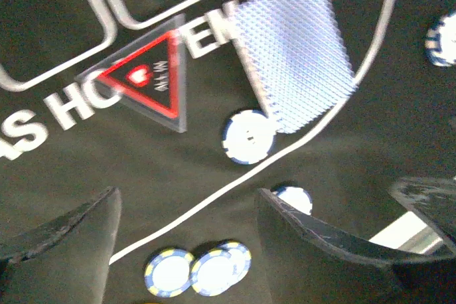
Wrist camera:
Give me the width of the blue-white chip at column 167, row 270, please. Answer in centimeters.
Maybe 3.4cm.

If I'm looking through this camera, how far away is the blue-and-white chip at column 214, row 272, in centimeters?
22.4cm or so.

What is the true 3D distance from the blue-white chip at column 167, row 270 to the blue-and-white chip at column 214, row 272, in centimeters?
Around 3.7cm, point to point.

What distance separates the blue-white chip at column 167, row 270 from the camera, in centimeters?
Somewhere near 21.5cm.

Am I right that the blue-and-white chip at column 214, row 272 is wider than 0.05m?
no

